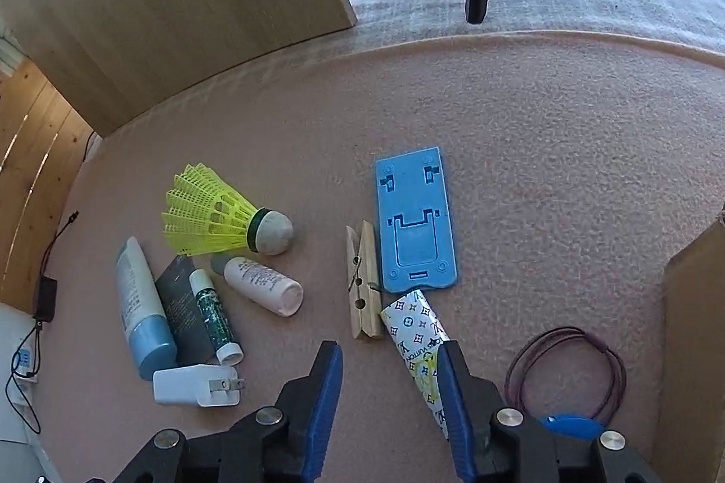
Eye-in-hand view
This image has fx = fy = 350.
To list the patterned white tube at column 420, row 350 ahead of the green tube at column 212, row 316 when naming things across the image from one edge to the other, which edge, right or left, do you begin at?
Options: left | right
right
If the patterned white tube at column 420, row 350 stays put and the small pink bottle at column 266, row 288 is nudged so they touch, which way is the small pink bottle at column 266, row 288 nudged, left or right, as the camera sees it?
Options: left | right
right
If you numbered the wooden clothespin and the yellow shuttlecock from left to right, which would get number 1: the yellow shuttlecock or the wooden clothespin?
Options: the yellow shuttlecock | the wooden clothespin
the yellow shuttlecock
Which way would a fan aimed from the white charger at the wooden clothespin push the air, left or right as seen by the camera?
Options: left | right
right
